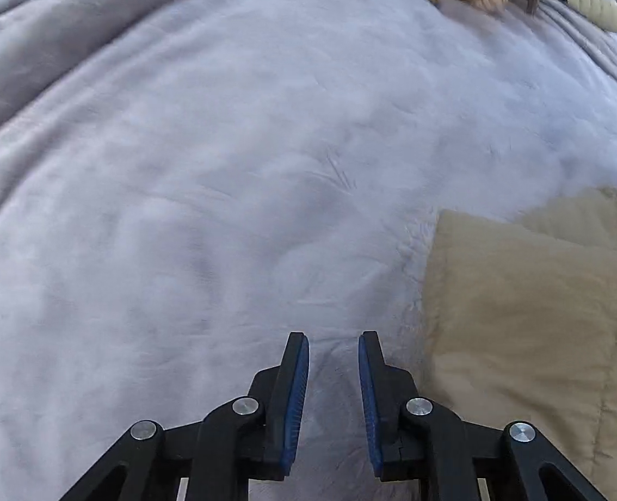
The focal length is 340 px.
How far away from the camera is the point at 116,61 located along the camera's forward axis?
209mm

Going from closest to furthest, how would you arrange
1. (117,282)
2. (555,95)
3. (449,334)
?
1. (449,334)
2. (117,282)
3. (555,95)

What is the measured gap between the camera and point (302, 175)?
17.6 cm

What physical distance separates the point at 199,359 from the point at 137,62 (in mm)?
225

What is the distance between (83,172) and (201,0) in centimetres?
21.6

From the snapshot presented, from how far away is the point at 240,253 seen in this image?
0.512 ft

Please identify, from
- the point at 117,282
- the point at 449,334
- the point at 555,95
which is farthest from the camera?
the point at 555,95

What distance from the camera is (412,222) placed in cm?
17.0

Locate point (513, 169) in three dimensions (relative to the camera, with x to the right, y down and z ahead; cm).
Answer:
(13.7, -5.5, 19.3)

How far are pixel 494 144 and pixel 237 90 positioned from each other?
0.18 meters

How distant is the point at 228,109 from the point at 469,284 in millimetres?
170

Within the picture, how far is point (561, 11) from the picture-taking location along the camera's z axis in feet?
1.22

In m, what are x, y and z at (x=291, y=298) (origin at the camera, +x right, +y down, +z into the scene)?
(-0.007, 0.021, 0.149)

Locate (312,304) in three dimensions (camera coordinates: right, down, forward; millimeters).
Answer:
(1, 24, 148)

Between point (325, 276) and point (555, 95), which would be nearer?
point (325, 276)

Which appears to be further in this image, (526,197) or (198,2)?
(198,2)

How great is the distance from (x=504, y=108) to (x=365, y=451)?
10.24 inches

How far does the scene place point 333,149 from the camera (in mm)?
185

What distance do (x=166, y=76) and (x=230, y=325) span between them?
18.3 centimetres

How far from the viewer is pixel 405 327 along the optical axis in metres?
0.15

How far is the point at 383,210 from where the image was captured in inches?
6.74

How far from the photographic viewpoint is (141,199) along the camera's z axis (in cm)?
16.5

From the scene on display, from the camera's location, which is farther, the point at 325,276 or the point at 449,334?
the point at 325,276
